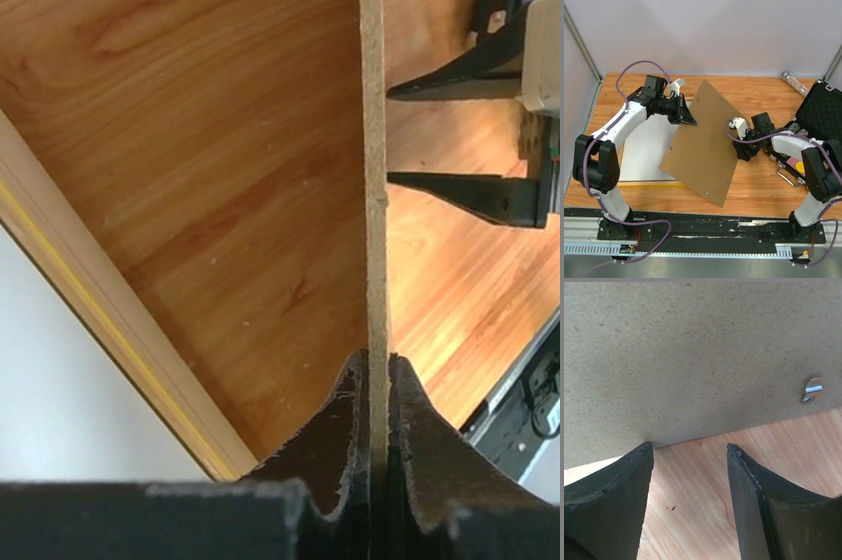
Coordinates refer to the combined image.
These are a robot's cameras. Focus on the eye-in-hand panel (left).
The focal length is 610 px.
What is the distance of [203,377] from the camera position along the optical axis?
0.322 metres

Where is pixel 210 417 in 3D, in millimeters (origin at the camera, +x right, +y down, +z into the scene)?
(-33, 68, 310)

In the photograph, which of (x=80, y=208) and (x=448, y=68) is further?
(x=448, y=68)

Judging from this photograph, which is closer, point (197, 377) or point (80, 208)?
point (80, 208)

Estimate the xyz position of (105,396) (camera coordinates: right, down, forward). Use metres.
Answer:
(-0.077, 0.053, 0.291)

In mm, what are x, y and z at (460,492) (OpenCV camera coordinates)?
(21, 25, 69)

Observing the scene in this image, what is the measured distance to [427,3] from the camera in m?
0.373

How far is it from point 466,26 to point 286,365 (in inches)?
10.07

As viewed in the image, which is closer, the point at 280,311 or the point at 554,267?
the point at 280,311

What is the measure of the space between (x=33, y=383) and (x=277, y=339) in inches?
4.98

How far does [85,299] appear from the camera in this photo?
10.50 inches

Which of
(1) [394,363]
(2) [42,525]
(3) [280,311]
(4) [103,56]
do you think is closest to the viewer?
(2) [42,525]

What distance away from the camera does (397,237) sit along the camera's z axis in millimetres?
395

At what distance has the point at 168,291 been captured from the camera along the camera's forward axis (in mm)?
301

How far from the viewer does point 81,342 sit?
0.280m

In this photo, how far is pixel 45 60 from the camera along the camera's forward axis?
251mm

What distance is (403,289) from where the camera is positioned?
407mm

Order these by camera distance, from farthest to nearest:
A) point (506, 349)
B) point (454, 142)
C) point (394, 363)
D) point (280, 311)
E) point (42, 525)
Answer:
point (506, 349) → point (454, 142) → point (280, 311) → point (394, 363) → point (42, 525)

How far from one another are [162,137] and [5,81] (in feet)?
0.210

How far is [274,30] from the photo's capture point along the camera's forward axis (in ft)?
1.017

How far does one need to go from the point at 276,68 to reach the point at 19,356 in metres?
0.178

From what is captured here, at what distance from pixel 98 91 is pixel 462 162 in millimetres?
257

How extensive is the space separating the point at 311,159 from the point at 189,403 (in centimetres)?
14.3
